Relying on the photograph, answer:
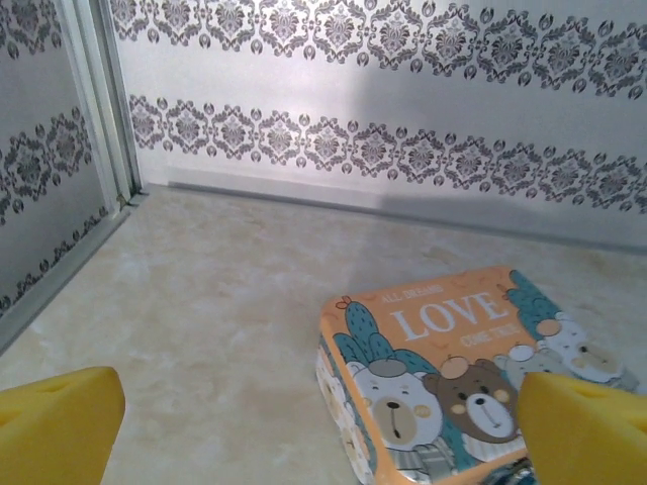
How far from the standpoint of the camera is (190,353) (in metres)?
0.321

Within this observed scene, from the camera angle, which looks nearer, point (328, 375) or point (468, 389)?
point (468, 389)

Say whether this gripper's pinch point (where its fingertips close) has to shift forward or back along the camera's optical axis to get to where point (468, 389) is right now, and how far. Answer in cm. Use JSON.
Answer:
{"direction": "forward", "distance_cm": 13.6}

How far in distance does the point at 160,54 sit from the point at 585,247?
581 millimetres

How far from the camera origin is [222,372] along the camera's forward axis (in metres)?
0.310

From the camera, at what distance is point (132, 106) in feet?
1.644

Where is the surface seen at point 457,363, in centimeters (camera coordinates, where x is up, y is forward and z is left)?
(-7.2, 24.4, -8.7)

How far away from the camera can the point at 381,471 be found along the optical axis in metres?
0.206

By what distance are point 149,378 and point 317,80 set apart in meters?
0.356

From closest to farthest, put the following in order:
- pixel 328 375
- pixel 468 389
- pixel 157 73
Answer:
pixel 468 389 → pixel 328 375 → pixel 157 73

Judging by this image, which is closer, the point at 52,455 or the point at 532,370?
the point at 52,455

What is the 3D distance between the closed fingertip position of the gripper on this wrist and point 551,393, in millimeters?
50

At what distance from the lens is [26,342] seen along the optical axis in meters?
0.317

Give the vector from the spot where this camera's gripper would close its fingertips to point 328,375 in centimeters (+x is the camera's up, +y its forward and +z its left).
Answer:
(-5.7, 18.7, -0.7)

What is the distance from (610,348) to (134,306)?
1.430 ft

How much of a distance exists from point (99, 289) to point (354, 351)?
260 mm

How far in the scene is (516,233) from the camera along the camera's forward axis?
0.528 meters

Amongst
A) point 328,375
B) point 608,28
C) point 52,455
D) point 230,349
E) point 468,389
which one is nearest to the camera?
point 52,455

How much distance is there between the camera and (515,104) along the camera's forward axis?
0.449 metres

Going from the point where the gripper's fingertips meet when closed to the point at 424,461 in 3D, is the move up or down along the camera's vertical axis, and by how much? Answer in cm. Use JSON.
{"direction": "down", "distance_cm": 7.2}

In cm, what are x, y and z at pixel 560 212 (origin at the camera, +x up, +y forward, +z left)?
(4.3, 51.6, -31.9)

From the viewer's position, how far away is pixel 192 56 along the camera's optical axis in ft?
1.505

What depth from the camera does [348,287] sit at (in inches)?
15.77

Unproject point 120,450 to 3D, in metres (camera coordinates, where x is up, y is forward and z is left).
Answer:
(-0.133, 0.256, 0.128)

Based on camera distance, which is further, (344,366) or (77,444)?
(344,366)

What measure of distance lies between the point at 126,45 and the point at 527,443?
21.12 inches

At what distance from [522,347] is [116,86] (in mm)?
509
